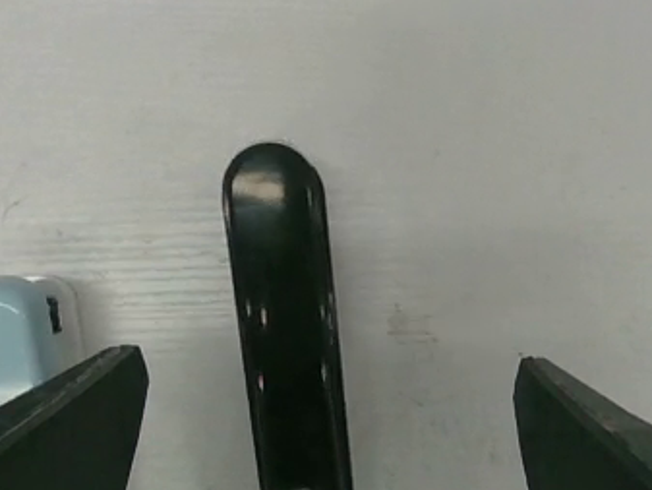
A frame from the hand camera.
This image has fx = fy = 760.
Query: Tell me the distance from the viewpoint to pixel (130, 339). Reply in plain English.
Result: 10.7 inches, roughly.
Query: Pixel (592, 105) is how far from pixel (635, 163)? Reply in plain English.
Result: 1.1 inches or so.
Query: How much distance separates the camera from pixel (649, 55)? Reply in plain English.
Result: 11.2 inches, roughly.
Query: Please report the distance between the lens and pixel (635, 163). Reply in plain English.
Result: Estimated at 11.1 inches.
